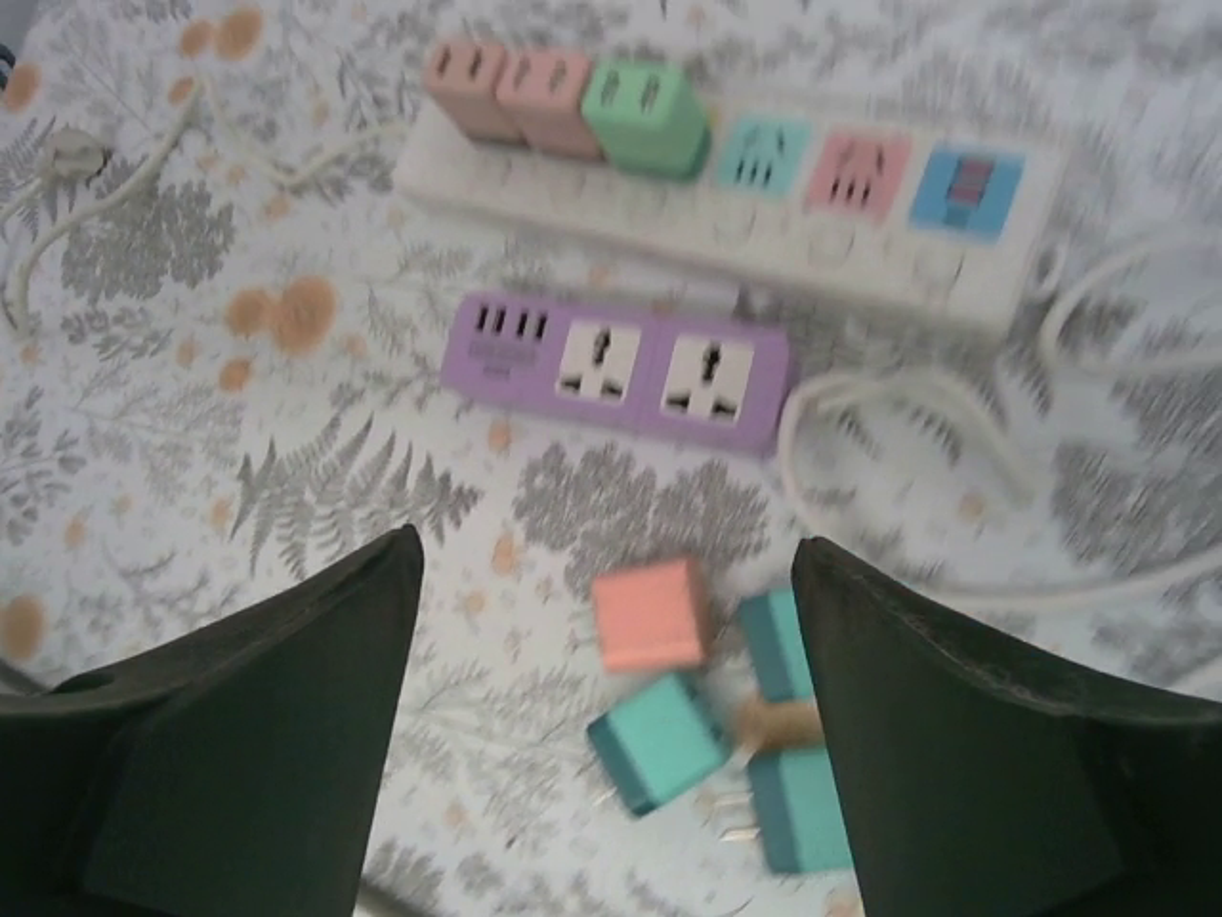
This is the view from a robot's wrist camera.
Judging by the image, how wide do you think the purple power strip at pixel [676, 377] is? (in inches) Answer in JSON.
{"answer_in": 2.0}
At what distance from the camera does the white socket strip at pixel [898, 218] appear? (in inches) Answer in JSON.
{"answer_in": 11.6}
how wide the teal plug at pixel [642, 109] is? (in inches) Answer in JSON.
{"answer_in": 2.1}
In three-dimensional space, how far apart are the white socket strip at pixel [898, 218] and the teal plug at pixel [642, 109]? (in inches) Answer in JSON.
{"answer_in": 4.3}
